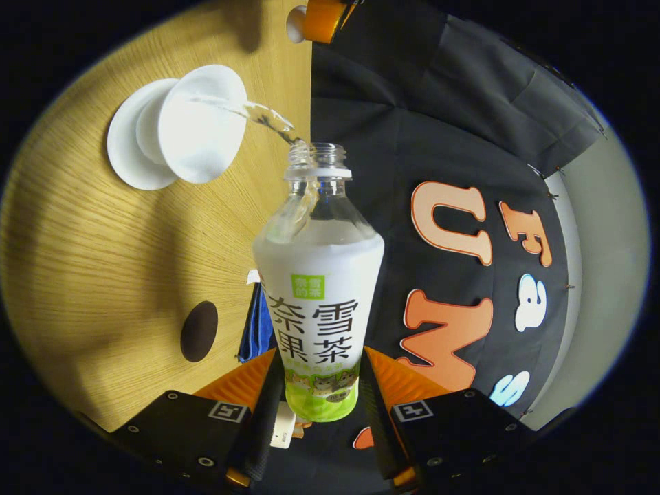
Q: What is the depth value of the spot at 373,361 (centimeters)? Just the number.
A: 11.2
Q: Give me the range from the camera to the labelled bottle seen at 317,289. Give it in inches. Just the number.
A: 3.1
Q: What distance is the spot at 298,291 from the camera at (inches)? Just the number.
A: 3.1
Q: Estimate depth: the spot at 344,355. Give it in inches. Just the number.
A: 3.8
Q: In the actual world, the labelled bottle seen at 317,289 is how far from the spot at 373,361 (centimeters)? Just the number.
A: 7.4
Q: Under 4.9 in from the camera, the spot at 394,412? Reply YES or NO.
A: YES.
